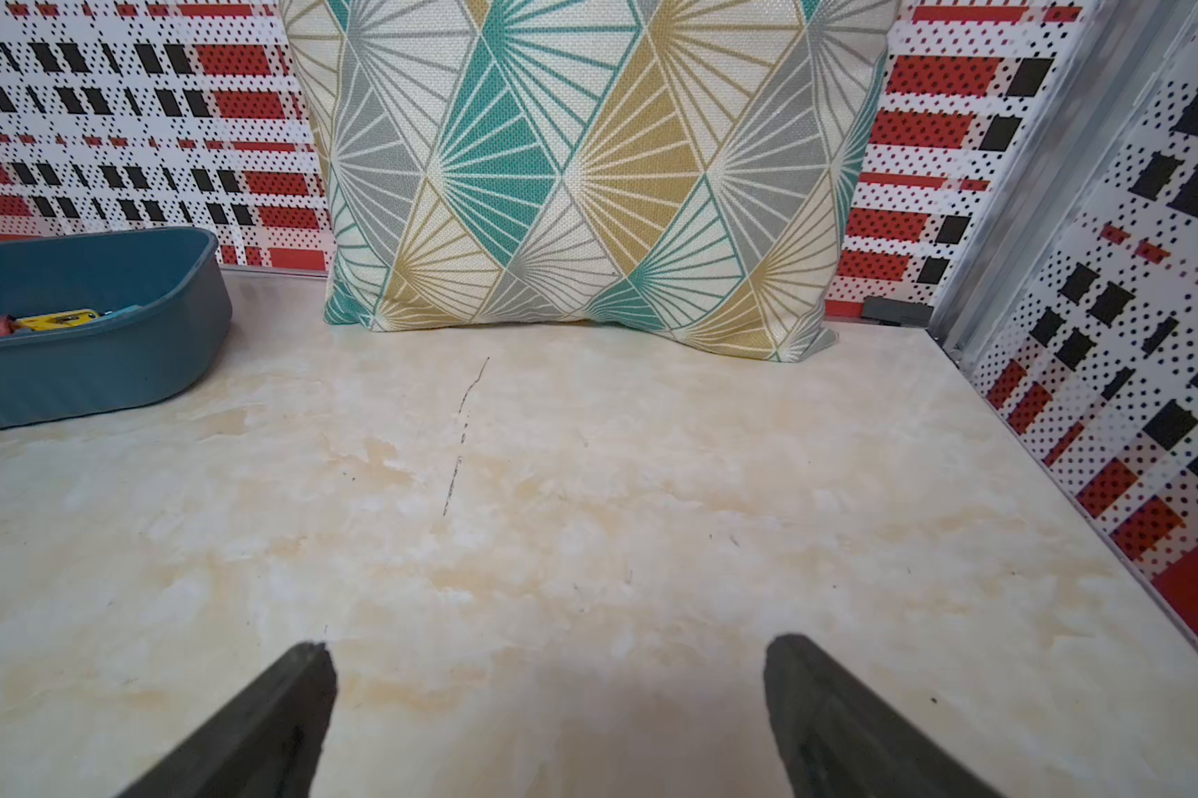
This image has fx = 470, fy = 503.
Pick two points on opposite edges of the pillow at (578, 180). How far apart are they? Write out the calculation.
True size ≈ 34.3 cm
Edges: (325, 180), (856, 180)
Size in pixels = 856 - 325 = 531 px
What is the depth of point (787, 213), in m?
0.289
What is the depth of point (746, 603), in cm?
21.9
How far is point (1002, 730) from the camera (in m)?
0.178
